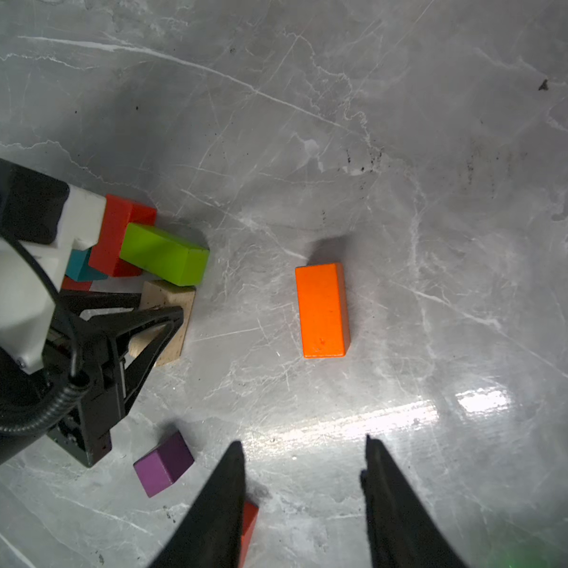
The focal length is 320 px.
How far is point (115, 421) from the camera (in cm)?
18.6
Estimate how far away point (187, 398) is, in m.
0.28
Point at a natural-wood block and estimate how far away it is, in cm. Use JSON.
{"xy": [160, 292], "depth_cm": 25.9}
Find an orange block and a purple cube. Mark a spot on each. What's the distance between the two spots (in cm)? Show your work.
Orange block: pixel (324, 334), depth ≈ 21.8 cm
Purple cube: pixel (166, 462), depth ≈ 26.1 cm
Difference across the image ≈ 16.4 cm
Depth difference = 26.1 − 21.8 = 4.3 cm
Straight-line distance = √(difference across the image² + depth difference²) = √(16.4² + 4.3²) = 17.0 cm
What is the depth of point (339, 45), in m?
0.24
